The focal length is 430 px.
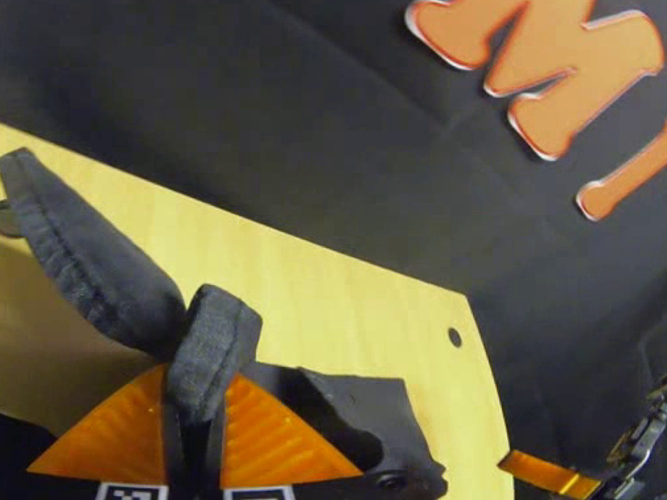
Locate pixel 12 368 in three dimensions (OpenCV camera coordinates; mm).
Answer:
(-249, 126, 263)

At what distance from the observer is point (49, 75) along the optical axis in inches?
13.06

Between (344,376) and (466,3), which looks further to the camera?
(344,376)

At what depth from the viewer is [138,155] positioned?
1.451ft

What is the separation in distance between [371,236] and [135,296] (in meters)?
0.469

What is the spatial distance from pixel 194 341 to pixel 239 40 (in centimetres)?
33.1

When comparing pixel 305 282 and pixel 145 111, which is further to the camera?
pixel 305 282

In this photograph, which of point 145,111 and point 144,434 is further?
point 145,111

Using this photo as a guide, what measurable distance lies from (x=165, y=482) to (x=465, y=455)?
2.830 ft

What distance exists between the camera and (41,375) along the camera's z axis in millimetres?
282

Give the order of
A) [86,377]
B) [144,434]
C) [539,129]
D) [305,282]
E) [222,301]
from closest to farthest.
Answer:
[144,434], [222,301], [86,377], [539,129], [305,282]

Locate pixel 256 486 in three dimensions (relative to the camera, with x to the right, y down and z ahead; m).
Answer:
(-0.011, 0.058, 0.077)

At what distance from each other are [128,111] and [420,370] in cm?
68.5

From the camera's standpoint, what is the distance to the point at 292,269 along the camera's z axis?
61.9 cm

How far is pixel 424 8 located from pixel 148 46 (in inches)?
10.66

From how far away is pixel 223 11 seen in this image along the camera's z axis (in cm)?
31.4

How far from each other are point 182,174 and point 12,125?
8.88 inches

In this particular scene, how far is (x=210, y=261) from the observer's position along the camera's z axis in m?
0.513

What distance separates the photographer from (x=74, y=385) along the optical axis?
0.984ft

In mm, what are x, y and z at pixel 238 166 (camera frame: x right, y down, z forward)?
(-108, -108, 467)

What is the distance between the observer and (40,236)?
121 mm

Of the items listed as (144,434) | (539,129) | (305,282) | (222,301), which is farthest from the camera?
(305,282)

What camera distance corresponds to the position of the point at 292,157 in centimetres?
46.1
